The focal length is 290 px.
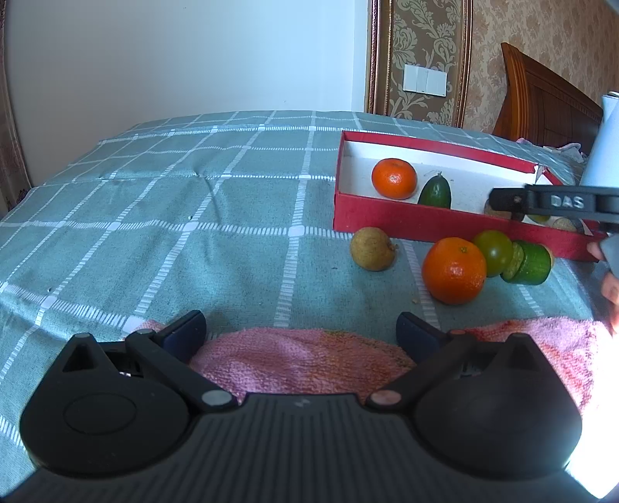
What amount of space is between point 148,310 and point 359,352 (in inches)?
5.00

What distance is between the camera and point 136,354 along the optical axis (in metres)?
0.077

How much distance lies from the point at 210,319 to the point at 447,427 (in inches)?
5.46

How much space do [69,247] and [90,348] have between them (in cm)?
20.6

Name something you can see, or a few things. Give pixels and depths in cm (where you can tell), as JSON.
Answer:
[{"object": "wooden chair", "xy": [541, 104]}, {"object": "green checked cloth", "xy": [193, 240], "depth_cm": 21.7}, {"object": "white jug", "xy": [604, 146]}, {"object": "green tomato", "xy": [496, 251], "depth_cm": 17.0}, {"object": "box", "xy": [390, 221], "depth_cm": 21.1}, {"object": "brown fruit", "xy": [371, 248], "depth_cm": 18.0}]

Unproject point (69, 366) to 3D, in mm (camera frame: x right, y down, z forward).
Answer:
(-73, 38, 62)

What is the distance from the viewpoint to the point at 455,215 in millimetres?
194

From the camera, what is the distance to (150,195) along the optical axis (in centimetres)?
28.1

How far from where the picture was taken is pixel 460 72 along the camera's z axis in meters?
0.760

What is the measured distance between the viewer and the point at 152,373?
73 millimetres

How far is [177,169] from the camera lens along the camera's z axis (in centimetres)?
33.7

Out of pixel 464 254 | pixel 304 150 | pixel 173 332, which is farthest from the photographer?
pixel 304 150

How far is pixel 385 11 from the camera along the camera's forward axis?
606mm

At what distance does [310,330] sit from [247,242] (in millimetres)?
103

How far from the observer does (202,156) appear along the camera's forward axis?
0.371 m

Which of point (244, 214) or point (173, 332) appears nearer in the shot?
point (173, 332)

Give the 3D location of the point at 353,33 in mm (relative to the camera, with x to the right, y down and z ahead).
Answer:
(162, -662, 713)

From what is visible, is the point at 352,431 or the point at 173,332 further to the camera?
the point at 173,332
